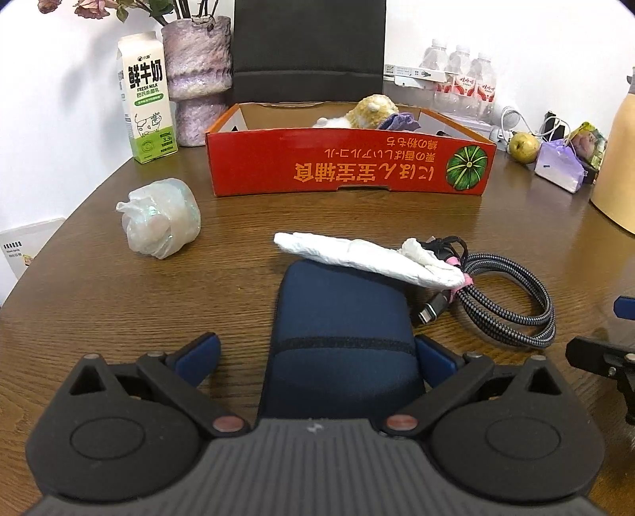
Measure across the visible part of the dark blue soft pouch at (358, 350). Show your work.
True size ~ 6.7 cm
Endpoints: (271, 336), (419, 361)
Size in the image = sqrt((419 - 271)**2 + (361 - 336)**2) = 150 px
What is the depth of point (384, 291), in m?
0.155
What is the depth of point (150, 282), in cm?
19.3
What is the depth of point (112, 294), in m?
0.181
